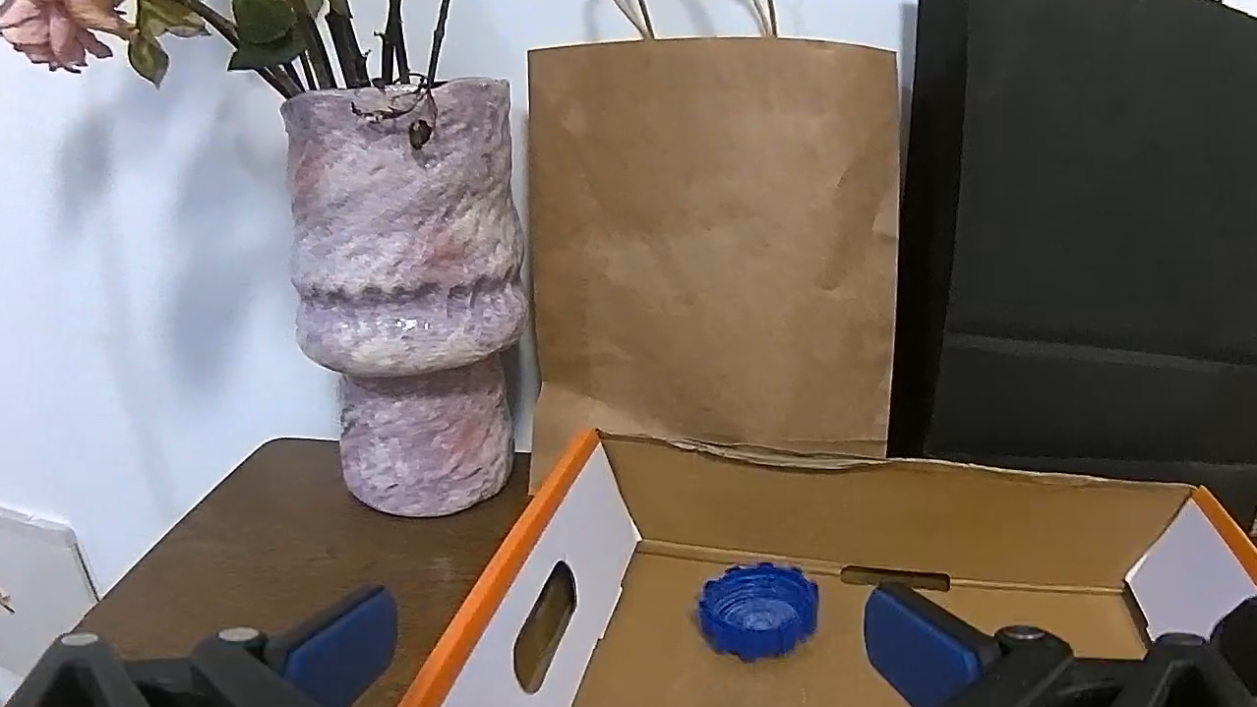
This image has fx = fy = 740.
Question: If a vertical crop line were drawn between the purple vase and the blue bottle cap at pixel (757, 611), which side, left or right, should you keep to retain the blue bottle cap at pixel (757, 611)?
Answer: Right.

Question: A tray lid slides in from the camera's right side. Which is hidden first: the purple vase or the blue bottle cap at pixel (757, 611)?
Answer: The blue bottle cap.

